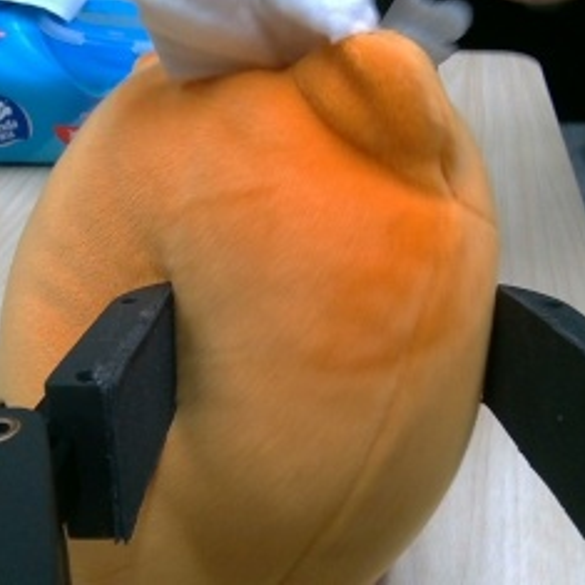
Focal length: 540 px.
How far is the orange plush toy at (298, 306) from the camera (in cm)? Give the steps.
True size: about 8.8 cm
Edge pixels: (6, 306), (491, 306)
Size in the image = 491 - 6 = 485 px
Depth = focal length * true size / size in the image = 540 * 8.8 / 485 = 9.8 cm
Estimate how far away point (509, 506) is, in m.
0.160
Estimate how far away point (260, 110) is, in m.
0.102
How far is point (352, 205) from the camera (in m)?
0.096
